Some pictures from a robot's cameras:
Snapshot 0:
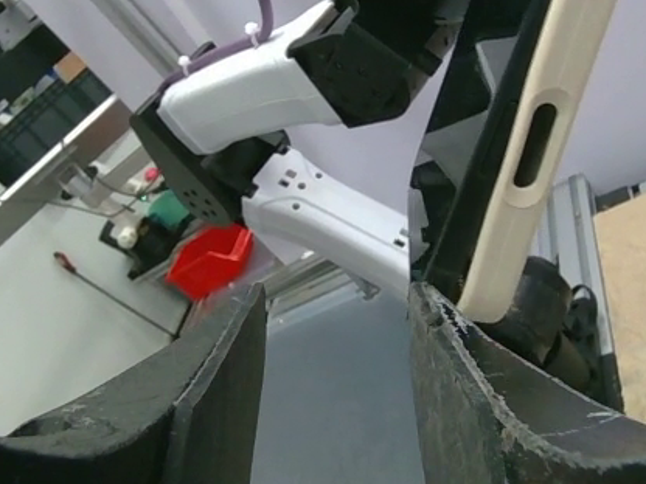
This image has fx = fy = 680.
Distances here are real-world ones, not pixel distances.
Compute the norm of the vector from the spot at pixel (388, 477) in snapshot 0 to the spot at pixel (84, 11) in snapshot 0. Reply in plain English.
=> My estimate is 0.743 metres.
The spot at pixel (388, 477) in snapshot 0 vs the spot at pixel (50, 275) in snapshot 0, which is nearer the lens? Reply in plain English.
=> Closer: the spot at pixel (388, 477) in snapshot 0
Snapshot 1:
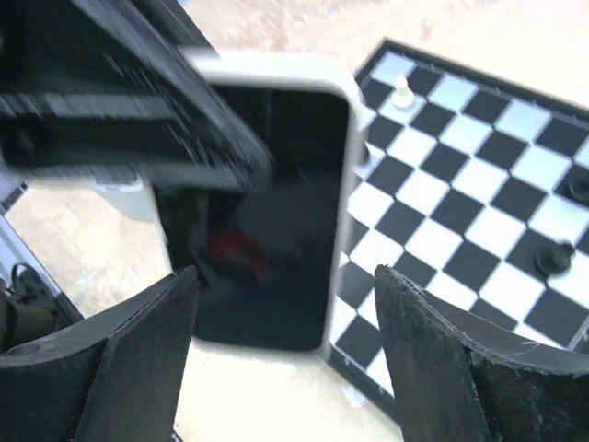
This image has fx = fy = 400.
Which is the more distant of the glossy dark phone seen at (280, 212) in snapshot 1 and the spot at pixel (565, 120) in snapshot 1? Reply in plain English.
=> Probably the spot at pixel (565, 120) in snapshot 1.
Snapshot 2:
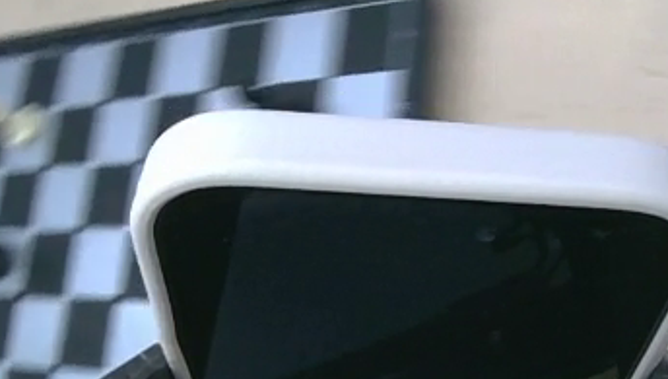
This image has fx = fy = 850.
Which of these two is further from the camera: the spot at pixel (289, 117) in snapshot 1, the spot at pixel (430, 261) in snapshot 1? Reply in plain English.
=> The more distant is the spot at pixel (430, 261) in snapshot 1.
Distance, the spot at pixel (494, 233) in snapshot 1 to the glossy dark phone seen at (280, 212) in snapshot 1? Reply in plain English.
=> Estimated: 0.262 metres.
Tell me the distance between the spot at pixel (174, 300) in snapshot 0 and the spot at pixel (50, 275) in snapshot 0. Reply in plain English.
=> Estimated: 0.631 metres.
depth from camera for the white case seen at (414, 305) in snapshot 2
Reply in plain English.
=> 0.116 metres or so.
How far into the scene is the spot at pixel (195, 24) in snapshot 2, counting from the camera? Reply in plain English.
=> The spot at pixel (195, 24) in snapshot 2 sits about 0.455 metres away.
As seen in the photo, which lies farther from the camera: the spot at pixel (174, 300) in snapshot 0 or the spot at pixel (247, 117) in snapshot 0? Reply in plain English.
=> That's the spot at pixel (174, 300) in snapshot 0.
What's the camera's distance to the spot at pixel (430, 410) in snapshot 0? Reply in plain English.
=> Approximately 0.112 metres.
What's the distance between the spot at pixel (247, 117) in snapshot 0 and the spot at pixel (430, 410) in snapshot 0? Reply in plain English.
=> approx 0.351 metres
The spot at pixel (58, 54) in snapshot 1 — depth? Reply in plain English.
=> About 0.107 metres from the camera.
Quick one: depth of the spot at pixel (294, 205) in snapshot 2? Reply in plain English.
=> Close to 0.103 metres.
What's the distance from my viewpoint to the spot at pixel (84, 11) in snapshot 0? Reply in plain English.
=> 0.946 metres from the camera.
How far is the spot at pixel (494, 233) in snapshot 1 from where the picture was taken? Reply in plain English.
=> Depth: 0.341 metres.
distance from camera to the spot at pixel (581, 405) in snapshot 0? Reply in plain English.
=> The spot at pixel (581, 405) in snapshot 0 sits about 0.082 metres away.
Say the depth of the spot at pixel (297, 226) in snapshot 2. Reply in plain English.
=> It's roughly 0.106 metres from the lens.
